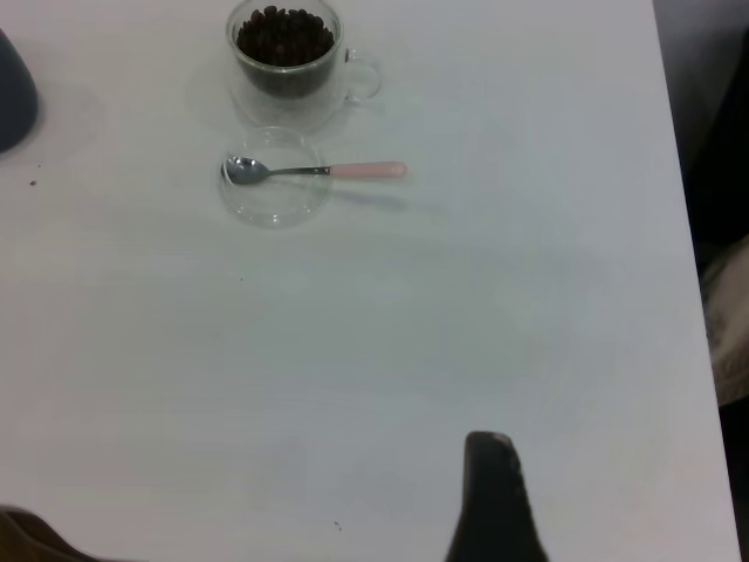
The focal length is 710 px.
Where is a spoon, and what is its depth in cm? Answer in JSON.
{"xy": [242, 170], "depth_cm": 56.3}
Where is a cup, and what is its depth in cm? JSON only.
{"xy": [297, 98], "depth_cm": 56.7}
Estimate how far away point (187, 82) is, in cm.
61.4
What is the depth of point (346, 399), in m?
0.481
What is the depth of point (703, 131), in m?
1.043
